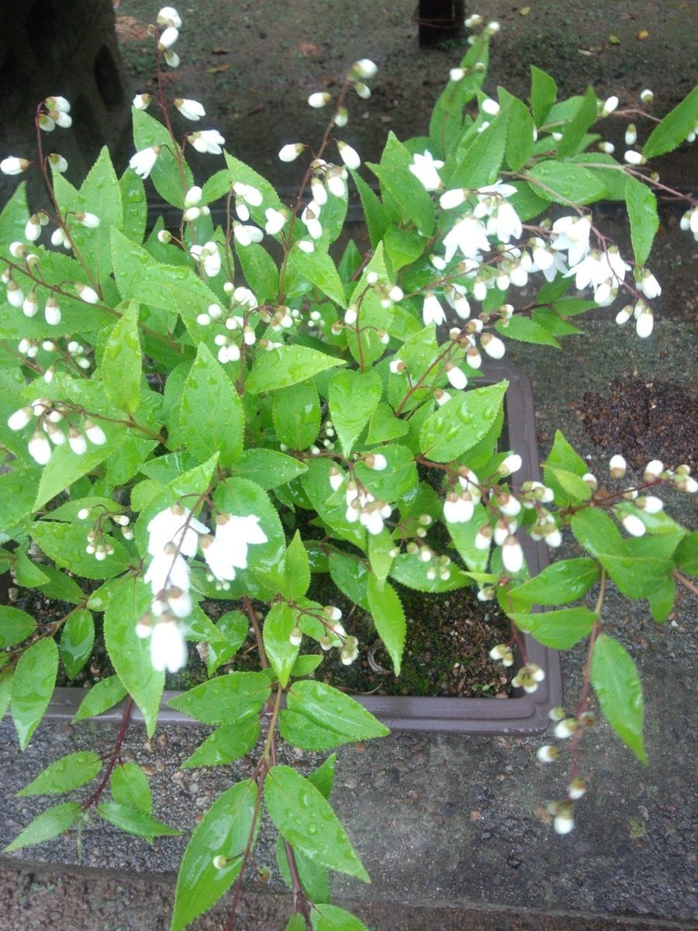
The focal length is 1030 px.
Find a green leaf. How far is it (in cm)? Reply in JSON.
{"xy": [132, 648], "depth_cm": 37.4}
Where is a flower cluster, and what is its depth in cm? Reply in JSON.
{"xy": [177, 569], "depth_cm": 34.0}
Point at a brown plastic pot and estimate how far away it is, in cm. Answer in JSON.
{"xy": [441, 708], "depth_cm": 50.5}
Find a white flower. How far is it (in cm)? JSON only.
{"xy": [174, 531], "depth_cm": 34.5}
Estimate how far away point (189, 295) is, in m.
0.399
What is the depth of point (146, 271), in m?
0.405
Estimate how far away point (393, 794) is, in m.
0.563
